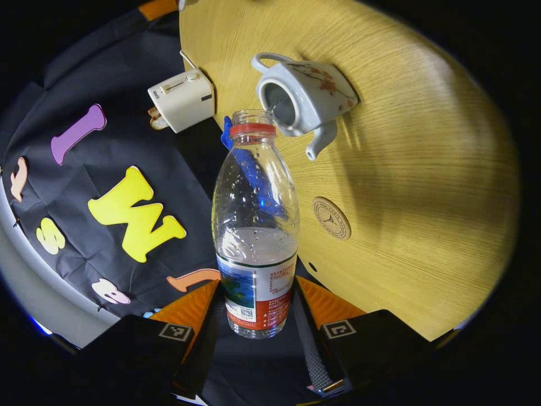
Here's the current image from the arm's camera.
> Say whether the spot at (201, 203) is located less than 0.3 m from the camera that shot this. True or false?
false
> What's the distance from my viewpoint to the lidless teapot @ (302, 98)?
0.094 m
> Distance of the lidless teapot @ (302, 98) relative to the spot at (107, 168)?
0.795 m
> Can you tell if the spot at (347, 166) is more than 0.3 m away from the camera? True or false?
false
